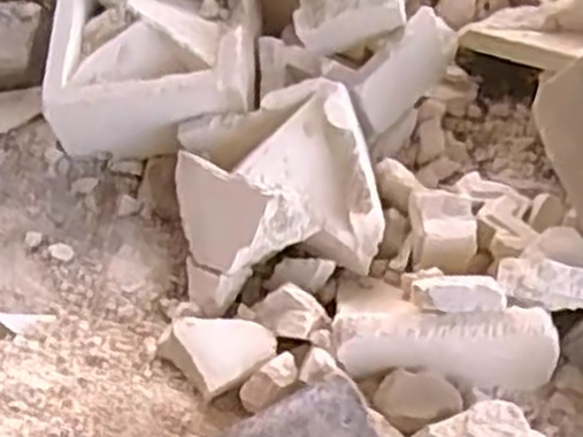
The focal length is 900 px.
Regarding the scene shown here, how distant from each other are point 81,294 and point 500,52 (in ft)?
1.630

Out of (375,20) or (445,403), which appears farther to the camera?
(375,20)

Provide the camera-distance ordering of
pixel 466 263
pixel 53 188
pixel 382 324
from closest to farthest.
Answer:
pixel 382 324 → pixel 466 263 → pixel 53 188

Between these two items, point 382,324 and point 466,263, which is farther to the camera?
point 466,263

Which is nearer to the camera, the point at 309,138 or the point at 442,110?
the point at 309,138

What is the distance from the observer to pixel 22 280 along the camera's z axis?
82.7cm

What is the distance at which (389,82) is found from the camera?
0.877 metres

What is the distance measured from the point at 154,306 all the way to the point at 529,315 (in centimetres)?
32.3

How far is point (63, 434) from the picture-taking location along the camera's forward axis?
0.669 metres

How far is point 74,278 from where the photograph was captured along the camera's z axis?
0.818m

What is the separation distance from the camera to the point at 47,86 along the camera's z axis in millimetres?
861

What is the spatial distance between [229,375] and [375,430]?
0.417ft

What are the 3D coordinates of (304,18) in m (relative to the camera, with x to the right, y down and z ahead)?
(0.011, -0.186, 0.855)

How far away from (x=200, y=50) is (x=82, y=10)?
5.88 inches

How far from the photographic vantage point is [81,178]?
2.965 feet

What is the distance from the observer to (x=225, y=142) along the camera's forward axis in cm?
85.0

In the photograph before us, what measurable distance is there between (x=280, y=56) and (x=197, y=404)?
36.9cm

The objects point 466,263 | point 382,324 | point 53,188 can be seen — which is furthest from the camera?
point 53,188

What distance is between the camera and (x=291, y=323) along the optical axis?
73.4 cm

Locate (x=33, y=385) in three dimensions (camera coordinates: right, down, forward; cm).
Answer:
(-20.7, 13.4, 70.3)

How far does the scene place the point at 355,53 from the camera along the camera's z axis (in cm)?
97.0

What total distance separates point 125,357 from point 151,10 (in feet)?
1.209

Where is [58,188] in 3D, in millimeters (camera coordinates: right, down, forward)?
(-236, -31, 895)
